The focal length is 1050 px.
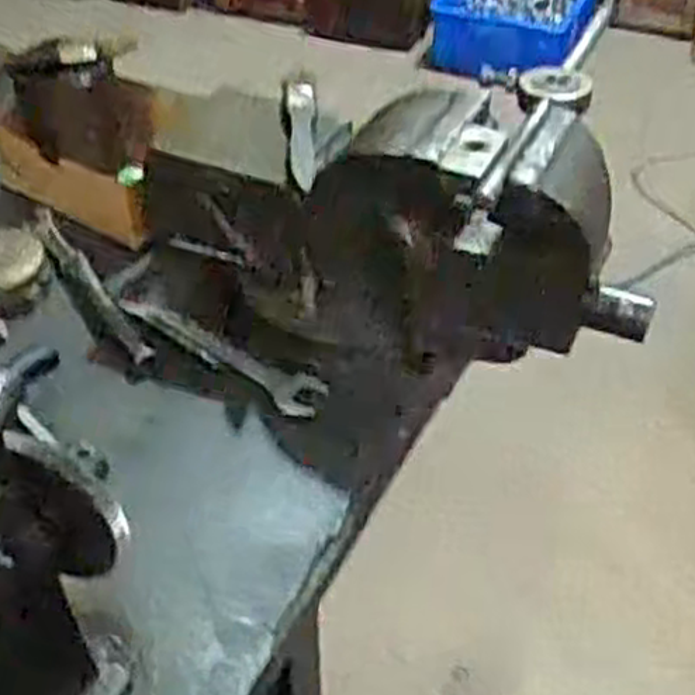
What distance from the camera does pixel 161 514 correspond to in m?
0.579

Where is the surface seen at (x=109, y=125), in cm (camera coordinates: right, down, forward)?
(-18.9, -17.5, 83.4)

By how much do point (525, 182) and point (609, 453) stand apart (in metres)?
1.239

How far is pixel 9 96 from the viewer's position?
2.630 ft

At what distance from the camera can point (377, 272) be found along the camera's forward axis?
2.170 ft

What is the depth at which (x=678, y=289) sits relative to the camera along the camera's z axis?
6.045 ft

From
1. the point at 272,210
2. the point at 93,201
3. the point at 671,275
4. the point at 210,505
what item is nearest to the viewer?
the point at 210,505

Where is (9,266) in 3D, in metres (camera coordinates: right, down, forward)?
(-0.232, -0.056, 0.725)

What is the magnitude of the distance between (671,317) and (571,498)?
37.4 centimetres

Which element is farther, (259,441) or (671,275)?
(671,275)

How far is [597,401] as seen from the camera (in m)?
1.736

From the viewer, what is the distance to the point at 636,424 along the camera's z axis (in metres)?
1.761

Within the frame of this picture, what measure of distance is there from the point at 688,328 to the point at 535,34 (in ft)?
3.114

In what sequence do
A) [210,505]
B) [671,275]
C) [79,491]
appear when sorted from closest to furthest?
1. [79,491]
2. [210,505]
3. [671,275]

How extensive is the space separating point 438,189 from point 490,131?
0.049m

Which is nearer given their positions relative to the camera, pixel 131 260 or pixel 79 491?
pixel 79 491

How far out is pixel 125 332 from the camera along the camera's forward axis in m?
0.699

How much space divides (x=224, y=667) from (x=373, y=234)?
271 millimetres

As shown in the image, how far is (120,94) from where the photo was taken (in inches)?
32.18

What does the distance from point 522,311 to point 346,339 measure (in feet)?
0.379

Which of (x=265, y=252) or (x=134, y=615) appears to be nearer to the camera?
(x=134, y=615)

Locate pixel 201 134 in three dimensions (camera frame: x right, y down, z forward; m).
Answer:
(-0.116, -0.170, 0.842)

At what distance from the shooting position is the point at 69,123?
82.4cm
